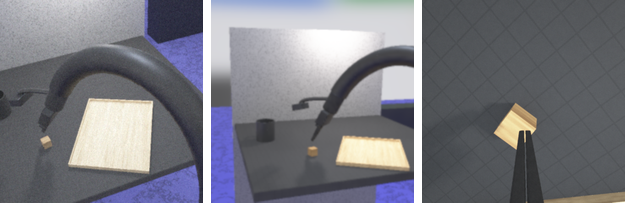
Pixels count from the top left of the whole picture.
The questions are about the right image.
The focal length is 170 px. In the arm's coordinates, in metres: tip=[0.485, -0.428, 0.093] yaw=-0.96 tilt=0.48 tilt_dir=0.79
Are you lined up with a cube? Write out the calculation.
Cube: pixel (515, 125)
Where the gripper would land: (529, 112)
Error right in the image ≈ -0.010 m
Error up in the image ≈ -0.003 m
Image right, in the arm's axes = (cos(yaw), sin(yaw)) = (cos(-0.96), sin(-0.96)) = (0.574, -0.819)
Image up, in the arm's axes = (-sin(yaw), cos(yaw)) = (0.819, 0.574)
Move = error right · image right + error up · image up = -0.010 · (0.574, -0.819) + (-0.003) · (0.819, 0.574) = (-0.008, 0.006) m
Target = tip + move = (0.485, -0.428) + (-0.008, 0.006) = (0.477, -0.422) m
Distance to move = √((-0.008)² + 0.006²) = 0.010 m
Lined up (within 0.02 m)? 0.010 < 0.02, so yes
